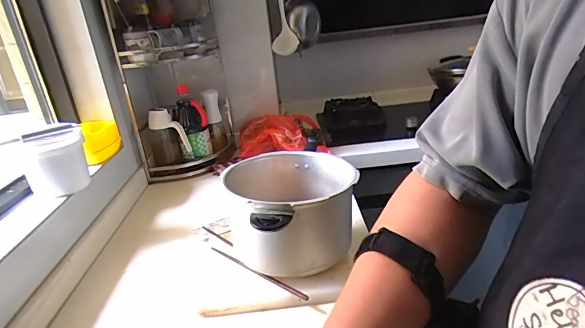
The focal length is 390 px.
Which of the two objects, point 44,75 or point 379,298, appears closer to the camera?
point 379,298

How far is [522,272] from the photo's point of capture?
0.243 meters

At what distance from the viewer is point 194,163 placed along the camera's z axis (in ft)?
3.848

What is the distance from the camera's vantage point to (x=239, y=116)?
4.702 feet

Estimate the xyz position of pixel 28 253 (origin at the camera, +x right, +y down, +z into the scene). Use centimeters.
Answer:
(-52.7, 17.9, 77.2)

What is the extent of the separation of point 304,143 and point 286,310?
0.609 metres

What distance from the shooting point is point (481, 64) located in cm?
29.0

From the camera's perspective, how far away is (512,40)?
0.888 feet

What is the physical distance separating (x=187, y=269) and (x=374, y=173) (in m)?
0.684

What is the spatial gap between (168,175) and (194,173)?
0.262 feet

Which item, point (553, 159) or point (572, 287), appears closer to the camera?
point (572, 287)

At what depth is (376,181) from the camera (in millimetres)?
1237

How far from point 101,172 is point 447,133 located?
2.691 feet

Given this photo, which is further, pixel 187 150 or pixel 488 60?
pixel 187 150

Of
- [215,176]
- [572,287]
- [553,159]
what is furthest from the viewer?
[215,176]

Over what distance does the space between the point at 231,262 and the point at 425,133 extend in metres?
0.475

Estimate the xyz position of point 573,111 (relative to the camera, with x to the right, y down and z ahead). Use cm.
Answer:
(16.2, -3.0, 22.2)

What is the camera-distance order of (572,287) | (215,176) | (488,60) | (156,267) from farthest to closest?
(215,176), (156,267), (488,60), (572,287)

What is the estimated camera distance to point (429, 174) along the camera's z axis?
13.55 inches

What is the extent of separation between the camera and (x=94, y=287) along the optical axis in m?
0.746

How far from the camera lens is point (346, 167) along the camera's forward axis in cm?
71.4

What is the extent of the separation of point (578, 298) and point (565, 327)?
0.017 meters

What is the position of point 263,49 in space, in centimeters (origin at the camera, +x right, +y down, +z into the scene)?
(-10.3, -41.4, 138.9)
